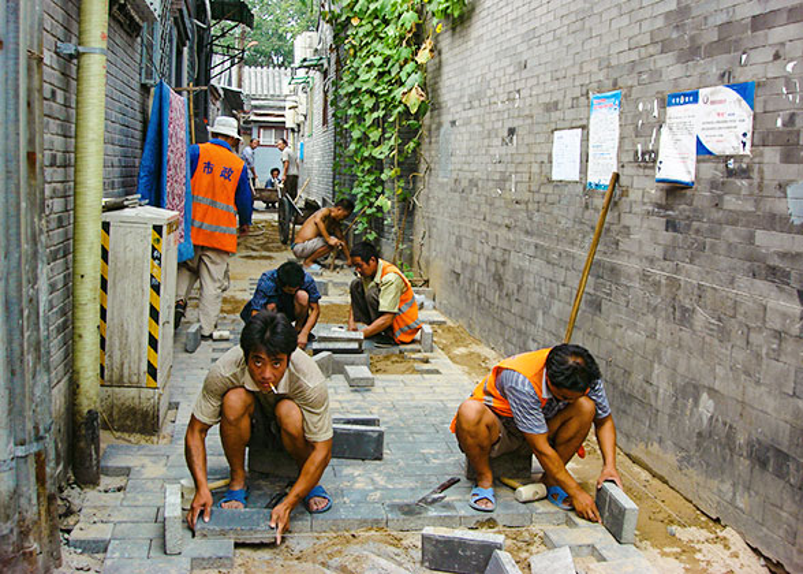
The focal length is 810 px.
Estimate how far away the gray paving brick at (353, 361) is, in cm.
731.6
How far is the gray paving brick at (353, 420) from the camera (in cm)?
537.5
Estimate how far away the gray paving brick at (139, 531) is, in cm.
400.8
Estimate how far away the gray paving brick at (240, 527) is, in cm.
397.9
